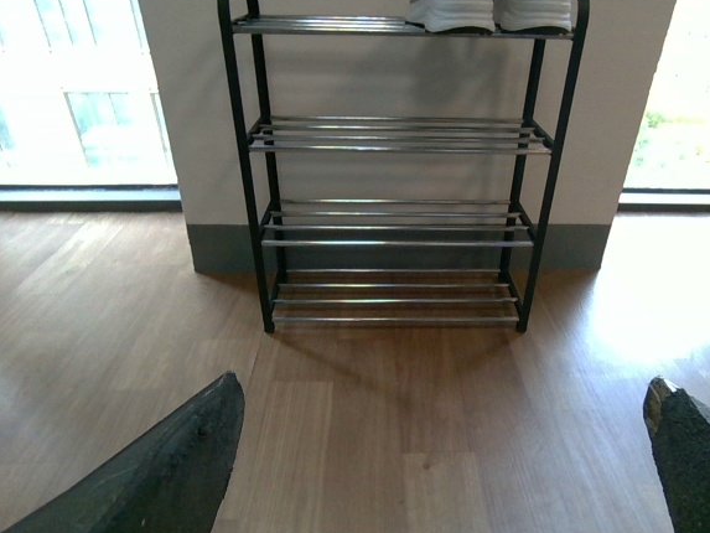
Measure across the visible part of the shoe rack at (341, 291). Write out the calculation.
Actual span ≈ 52.2 cm
Edge pixels: (239, 156), (560, 156)
Span in the image = 560 - 239 = 321 px
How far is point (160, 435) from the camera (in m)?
0.077
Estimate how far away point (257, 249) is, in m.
0.892
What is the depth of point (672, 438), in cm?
8.8
